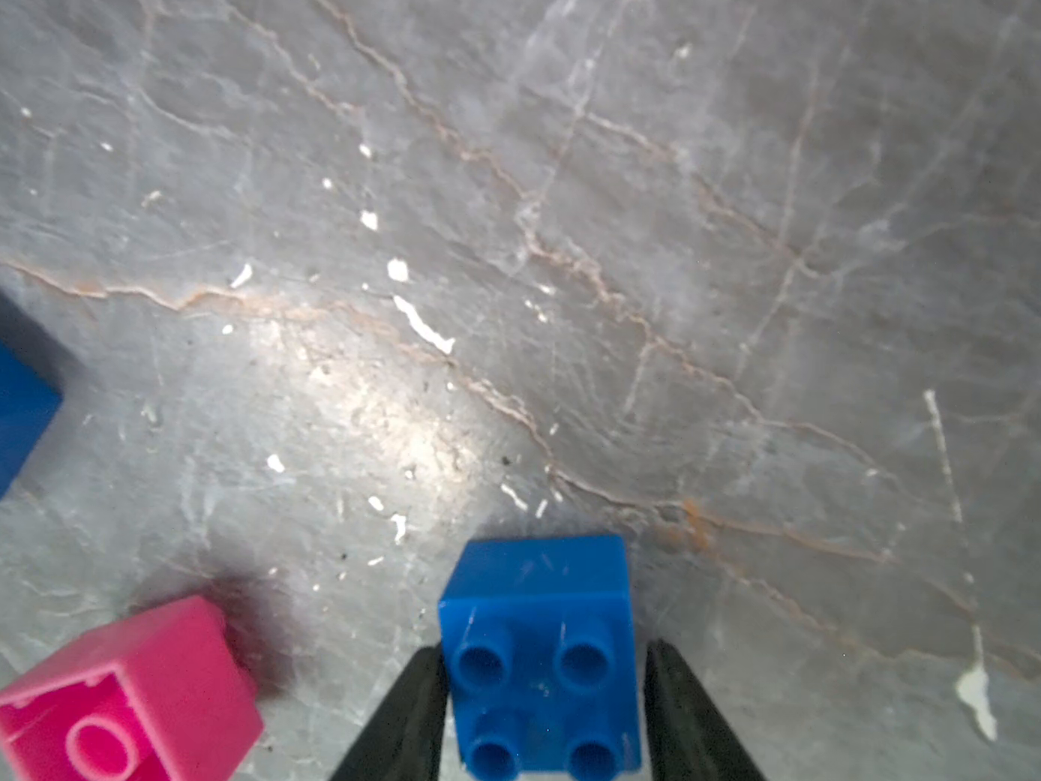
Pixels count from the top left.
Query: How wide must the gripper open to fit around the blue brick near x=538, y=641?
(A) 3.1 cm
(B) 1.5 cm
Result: A
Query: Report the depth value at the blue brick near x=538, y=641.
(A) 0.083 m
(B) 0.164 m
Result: A
